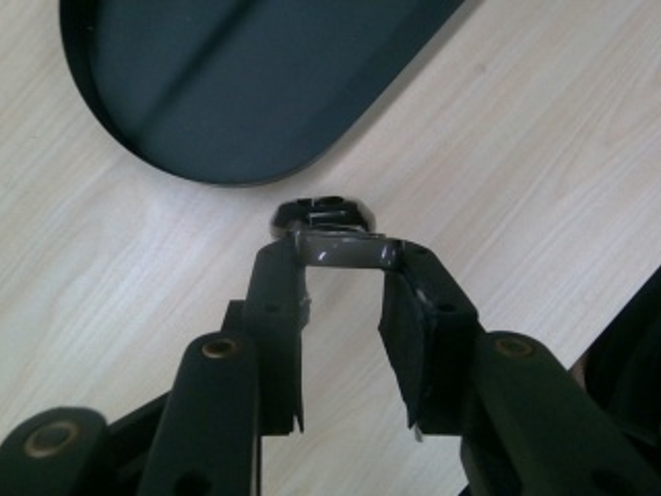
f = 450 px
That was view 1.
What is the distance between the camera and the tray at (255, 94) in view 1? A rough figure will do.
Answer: 235 millimeters.
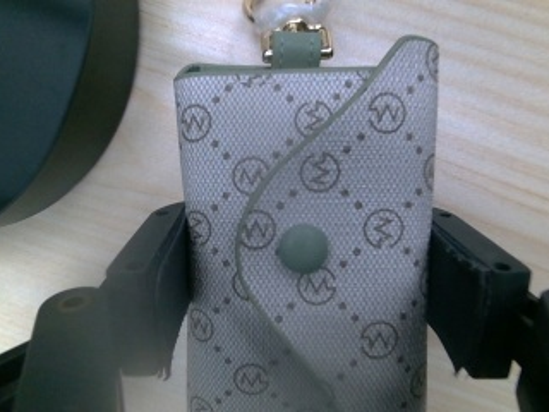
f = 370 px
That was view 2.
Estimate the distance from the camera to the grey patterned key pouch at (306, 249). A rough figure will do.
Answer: The depth is 78 millimeters.
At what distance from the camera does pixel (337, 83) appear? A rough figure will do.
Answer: Close to 75 millimeters.
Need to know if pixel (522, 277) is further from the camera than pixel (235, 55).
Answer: No
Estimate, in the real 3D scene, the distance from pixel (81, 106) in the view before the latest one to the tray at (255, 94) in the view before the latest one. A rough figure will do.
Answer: Around 91 millimeters.
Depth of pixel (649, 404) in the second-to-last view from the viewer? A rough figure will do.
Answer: I'd say 322 millimeters.
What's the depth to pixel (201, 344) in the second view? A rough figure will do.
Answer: About 86 millimeters.
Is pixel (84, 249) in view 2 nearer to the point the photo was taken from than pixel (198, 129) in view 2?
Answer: No
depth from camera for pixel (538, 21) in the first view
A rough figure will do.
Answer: 250 millimeters, roughly.
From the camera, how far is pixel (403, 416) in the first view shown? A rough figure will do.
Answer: The depth is 256 millimeters.
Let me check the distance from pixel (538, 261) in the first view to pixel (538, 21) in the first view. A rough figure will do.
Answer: It comes to 131 millimeters.
